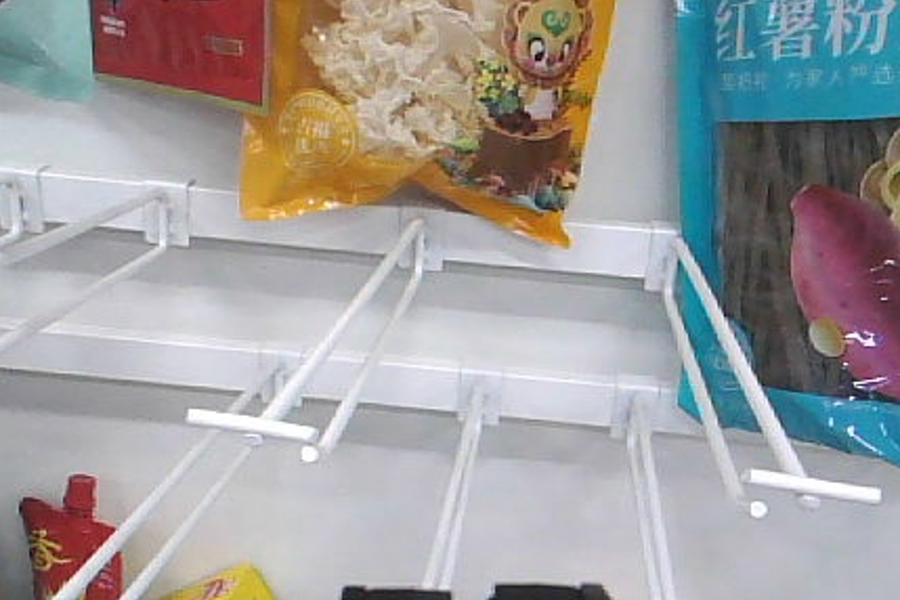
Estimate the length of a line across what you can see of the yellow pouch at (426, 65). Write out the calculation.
True size ≈ 16.1 cm
Opposite edges: (274, 53), (596, 79)
Size in the image = sqrt((596 - 274)^2 + (79 - 53)^2) = 323 px
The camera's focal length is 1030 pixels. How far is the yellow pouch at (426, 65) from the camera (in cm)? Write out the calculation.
Distance = focal length * true size / size in the image = 1030 * 16.1 / 323 = 51.3 cm
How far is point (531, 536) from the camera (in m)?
0.690
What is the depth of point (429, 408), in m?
0.626
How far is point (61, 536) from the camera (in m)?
0.678
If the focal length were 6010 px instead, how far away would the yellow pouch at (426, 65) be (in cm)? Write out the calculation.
Distance = focal length * true size / size in the image = 6010 * 16.1 / 323 = 299.6 cm
